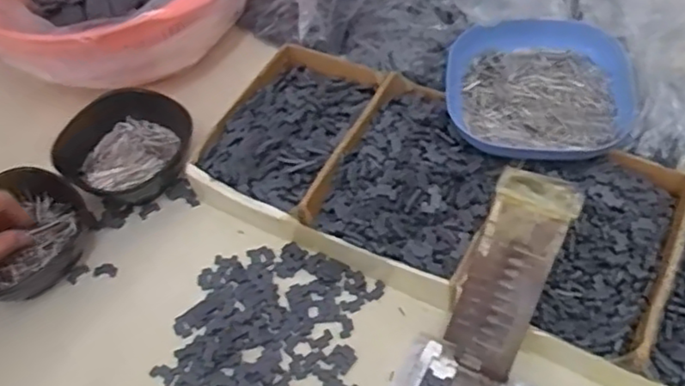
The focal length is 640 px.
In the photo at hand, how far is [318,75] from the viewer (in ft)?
1.933

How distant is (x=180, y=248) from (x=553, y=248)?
0.295 meters

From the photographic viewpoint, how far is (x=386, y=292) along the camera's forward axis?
0.492 meters

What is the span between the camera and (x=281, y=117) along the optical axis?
563mm

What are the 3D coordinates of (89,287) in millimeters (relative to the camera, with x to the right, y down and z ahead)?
(-202, 75, 519)

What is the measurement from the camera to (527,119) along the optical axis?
0.509 m

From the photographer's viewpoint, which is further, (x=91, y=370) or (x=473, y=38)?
(x=473, y=38)

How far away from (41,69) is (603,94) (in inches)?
18.40

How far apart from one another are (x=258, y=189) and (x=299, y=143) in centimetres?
6.1

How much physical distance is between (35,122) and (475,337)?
54.6 centimetres

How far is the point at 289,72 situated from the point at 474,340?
11.71 inches

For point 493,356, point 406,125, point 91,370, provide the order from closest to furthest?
point 493,356, point 91,370, point 406,125

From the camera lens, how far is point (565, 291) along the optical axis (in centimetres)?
44.9

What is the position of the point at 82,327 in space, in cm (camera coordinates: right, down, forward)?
(-19.9, 10.3, 49.8)

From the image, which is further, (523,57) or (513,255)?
(523,57)

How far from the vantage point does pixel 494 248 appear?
0.430 meters

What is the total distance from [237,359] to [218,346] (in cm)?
1.7

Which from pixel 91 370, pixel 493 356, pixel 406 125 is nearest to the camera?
pixel 493 356

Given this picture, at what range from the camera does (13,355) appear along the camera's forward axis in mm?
489

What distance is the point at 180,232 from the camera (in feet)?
1.786

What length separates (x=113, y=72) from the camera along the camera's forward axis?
1.852ft

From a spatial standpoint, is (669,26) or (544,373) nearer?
(544,373)

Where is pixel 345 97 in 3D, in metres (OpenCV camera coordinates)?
(0.003, -0.085, 0.573)
